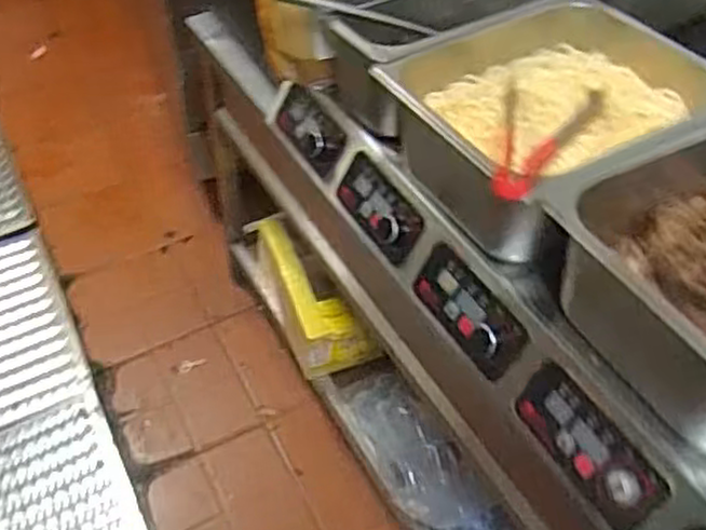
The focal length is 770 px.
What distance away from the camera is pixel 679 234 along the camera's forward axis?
80.9 centimetres

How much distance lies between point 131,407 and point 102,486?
0.181 meters

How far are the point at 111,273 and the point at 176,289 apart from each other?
219 mm

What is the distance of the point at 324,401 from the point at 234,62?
0.713 metres

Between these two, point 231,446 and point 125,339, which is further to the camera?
point 125,339

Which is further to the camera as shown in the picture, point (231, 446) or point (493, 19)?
point (231, 446)

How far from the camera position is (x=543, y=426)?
2.599ft

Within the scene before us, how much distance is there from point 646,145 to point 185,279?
1462 mm

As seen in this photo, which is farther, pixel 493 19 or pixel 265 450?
pixel 265 450

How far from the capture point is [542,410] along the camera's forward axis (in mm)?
796

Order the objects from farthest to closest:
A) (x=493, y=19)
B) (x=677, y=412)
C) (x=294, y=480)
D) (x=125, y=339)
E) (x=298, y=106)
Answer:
1. (x=125, y=339)
2. (x=294, y=480)
3. (x=298, y=106)
4. (x=493, y=19)
5. (x=677, y=412)

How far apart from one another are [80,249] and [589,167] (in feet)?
5.660

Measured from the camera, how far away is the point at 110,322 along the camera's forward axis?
6.499 ft

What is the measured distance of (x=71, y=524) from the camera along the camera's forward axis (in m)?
1.626

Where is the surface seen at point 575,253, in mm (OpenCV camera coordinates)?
(211, -14, 759)

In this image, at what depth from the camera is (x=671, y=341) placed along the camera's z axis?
743 mm

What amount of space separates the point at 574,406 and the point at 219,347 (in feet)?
3.944

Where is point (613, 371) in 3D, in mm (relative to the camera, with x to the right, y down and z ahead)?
(249, 100, 778)

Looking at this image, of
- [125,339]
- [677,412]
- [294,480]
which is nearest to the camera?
[677,412]

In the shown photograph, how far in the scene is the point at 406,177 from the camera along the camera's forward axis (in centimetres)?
92.9

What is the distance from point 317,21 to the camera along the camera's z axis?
38.90 inches

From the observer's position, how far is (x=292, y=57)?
1.067 m

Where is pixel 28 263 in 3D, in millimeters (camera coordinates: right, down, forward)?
(-910, -4, 2105)
